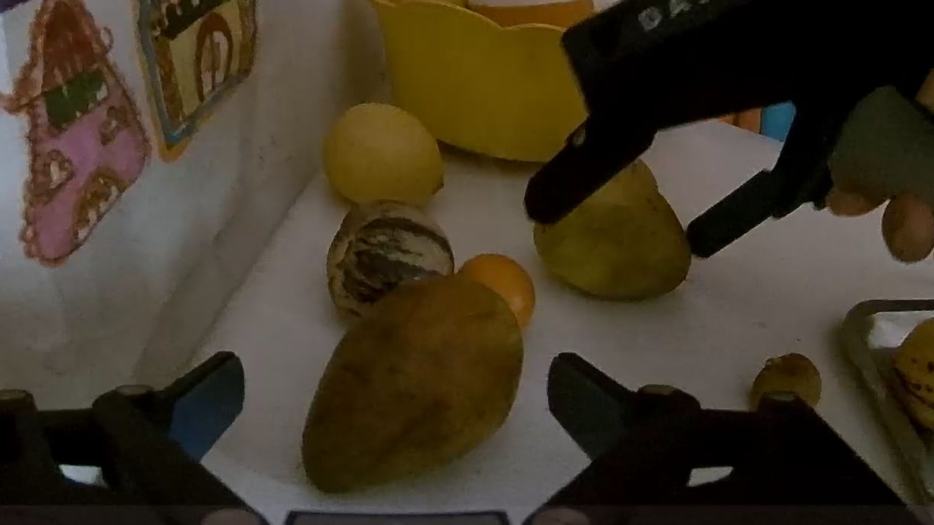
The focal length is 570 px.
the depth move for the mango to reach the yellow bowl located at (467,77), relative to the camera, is farther
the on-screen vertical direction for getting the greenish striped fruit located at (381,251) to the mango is down
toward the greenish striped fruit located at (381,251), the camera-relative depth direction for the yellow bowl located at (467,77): closer
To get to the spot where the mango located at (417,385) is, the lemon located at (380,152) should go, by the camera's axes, 13 mm right, 76 mm down and 132 mm back.
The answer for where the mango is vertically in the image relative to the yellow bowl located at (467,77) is down.
